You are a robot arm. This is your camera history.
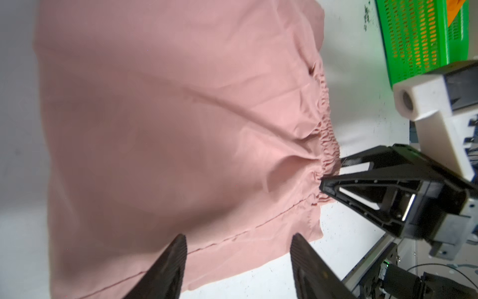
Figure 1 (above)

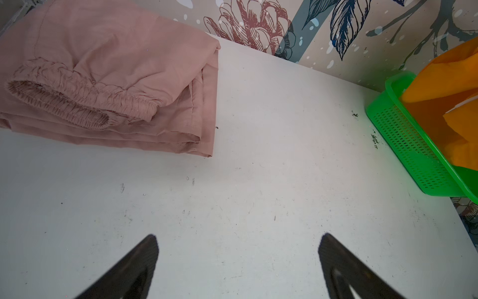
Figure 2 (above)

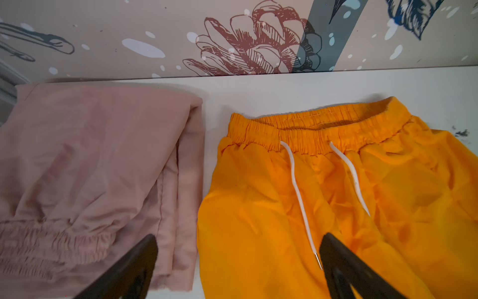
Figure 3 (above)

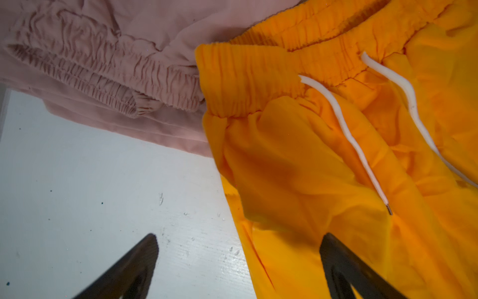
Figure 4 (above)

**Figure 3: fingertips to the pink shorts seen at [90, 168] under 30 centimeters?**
Yes

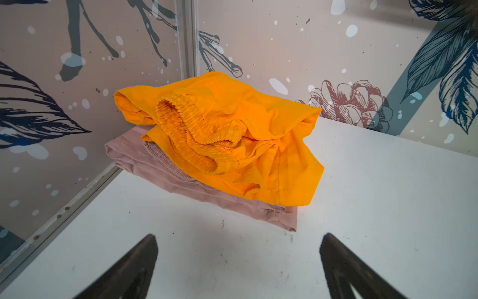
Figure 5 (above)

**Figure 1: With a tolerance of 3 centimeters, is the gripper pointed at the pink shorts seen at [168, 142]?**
No

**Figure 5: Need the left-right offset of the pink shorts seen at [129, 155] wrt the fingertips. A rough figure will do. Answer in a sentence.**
It comes to 18 centimeters left.

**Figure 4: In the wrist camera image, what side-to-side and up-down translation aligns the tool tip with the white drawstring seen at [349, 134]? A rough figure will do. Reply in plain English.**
10 centimeters right and 3 centimeters up to line up with the white drawstring seen at [349, 134].

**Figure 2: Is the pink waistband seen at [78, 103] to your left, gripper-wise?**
Yes

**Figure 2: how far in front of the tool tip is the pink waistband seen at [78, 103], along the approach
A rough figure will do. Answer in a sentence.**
It's 18 centimeters.

